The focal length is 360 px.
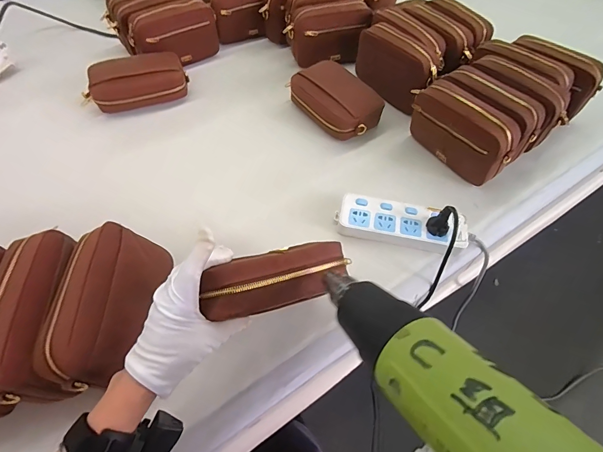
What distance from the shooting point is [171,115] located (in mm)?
759

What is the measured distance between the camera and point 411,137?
0.73 meters

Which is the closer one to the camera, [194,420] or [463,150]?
[194,420]

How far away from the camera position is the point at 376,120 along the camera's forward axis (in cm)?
72.4

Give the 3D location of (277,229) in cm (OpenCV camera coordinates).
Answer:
(-4.0, 0.6, 60.0)

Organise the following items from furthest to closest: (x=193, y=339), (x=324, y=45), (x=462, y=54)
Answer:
(x=324, y=45), (x=462, y=54), (x=193, y=339)

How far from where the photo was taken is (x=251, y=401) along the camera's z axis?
0.45m

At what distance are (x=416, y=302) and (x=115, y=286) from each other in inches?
16.40

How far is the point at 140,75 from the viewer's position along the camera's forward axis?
29.53 inches

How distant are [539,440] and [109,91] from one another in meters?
0.85

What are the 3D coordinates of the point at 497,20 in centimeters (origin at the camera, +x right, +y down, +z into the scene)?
(55.6, -58.4, 101.6)

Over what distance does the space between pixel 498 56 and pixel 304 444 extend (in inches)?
30.85

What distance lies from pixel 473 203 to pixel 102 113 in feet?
2.53

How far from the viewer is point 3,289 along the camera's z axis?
0.40 m

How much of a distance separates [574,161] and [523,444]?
67.9 cm

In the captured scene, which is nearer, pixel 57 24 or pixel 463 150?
pixel 463 150

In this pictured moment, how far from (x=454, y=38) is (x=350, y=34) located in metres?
0.23

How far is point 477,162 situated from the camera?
60.4 centimetres

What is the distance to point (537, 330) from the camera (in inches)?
49.82

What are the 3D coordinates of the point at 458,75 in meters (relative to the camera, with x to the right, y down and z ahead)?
(0.287, -0.277, 0.655)

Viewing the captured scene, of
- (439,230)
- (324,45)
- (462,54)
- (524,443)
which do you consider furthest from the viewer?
(324,45)

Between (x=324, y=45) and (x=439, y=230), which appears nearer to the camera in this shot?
(x=439, y=230)

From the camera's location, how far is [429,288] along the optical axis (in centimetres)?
54.5
